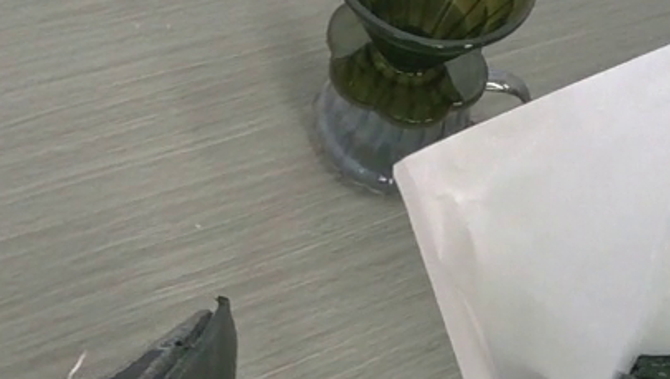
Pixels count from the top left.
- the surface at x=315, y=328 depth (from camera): 445 mm
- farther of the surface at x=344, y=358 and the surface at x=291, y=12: the surface at x=291, y=12
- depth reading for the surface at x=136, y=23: 522 mm
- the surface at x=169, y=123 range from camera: 492 mm
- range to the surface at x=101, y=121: 486 mm
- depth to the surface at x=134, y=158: 477 mm
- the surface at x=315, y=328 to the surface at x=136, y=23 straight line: 251 mm
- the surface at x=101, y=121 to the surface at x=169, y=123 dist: 43 mm
